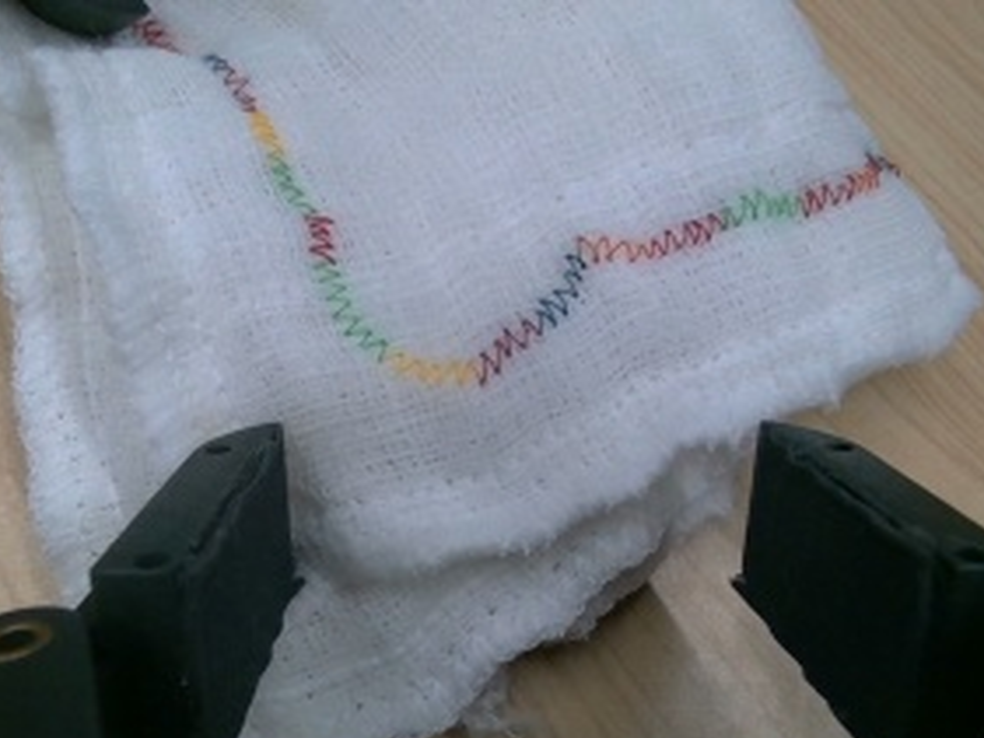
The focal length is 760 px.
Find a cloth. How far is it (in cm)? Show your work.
Location: (502, 236)
Edges: (18, 411), (924, 209)
Size in the image = √((924 - 18)² + (411 - 209)²) = 928 px
True size ≈ 14.2 cm
Distance from the camera = focal length · true size / size in the image = 760 · 14.2 / 928 = 11.6 cm
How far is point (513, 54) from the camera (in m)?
0.117
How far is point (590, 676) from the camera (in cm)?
11.3
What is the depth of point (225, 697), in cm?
6.7
